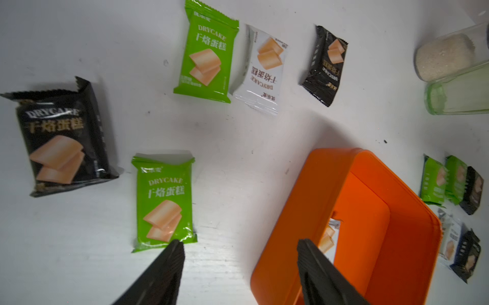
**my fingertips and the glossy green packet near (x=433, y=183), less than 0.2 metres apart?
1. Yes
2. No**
2. No

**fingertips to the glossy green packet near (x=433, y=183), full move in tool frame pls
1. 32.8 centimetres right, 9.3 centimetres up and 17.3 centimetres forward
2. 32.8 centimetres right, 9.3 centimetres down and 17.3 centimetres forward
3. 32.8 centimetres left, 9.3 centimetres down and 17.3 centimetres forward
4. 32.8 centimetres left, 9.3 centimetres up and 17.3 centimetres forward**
2. 32.8 centimetres right, 9.3 centimetres down and 17.3 centimetres forward

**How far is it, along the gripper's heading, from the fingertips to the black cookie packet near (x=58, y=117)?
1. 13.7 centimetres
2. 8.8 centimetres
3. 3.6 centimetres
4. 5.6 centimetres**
4. 5.6 centimetres

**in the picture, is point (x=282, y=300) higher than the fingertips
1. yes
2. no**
2. no

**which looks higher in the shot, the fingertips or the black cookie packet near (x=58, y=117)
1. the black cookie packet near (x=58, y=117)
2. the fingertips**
1. the black cookie packet near (x=58, y=117)

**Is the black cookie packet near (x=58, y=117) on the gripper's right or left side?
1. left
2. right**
1. left

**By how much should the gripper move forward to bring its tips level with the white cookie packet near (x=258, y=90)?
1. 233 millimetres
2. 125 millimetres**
2. 125 millimetres

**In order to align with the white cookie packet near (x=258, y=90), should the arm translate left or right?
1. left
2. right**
2. right

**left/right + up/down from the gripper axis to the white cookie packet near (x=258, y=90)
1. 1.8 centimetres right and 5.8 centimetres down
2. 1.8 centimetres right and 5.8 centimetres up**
2. 1.8 centimetres right and 5.8 centimetres up

